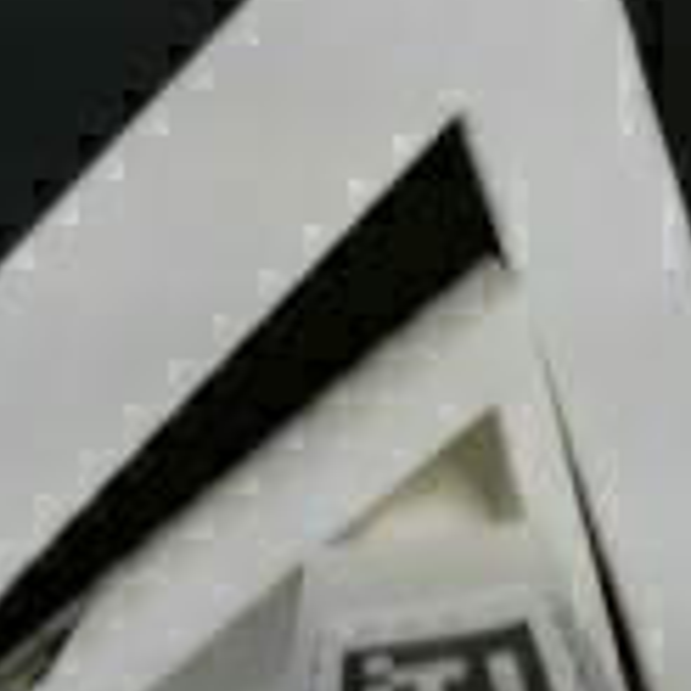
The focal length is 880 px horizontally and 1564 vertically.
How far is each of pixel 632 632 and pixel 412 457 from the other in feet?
0.106

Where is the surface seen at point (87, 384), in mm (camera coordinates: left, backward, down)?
(34, -118, 3)

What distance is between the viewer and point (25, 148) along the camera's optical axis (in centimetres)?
14.4

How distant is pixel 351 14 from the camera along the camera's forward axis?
11.2cm

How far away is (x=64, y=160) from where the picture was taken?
5.66 inches

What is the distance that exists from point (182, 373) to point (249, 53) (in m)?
0.025

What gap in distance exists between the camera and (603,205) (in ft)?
0.367

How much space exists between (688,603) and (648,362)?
0.063ft

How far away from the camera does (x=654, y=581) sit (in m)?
0.115

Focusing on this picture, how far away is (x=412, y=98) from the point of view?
0.113 meters

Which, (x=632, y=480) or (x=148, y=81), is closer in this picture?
(x=632, y=480)

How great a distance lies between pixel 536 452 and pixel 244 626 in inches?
2.12

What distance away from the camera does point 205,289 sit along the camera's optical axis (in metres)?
0.116

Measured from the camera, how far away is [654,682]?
116 millimetres

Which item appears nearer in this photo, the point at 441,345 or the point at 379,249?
the point at 441,345

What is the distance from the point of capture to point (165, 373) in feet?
0.386

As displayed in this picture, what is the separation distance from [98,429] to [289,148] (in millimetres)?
33

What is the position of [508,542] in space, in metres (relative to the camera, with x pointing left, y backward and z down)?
(-0.021, -0.114, 0.014)

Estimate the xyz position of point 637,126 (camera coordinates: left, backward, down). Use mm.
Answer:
(-37, -111, -16)

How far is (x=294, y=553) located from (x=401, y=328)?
1.27 inches

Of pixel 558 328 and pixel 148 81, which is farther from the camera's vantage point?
pixel 148 81
